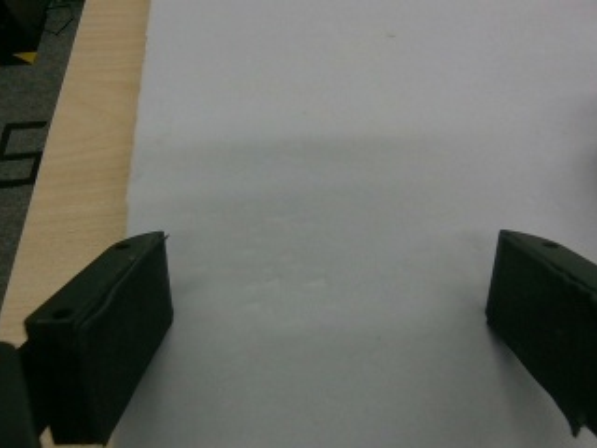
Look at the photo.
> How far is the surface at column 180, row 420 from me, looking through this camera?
It's about 8.0cm away.
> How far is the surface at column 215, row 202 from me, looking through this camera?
It's about 12.0cm away.
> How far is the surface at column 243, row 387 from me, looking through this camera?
It's about 8.5cm away.
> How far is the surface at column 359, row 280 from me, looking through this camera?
It's about 10.8cm away.
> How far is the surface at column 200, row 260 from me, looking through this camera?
It's about 11.1cm away.
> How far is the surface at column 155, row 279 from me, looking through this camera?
It's about 8.2cm away.
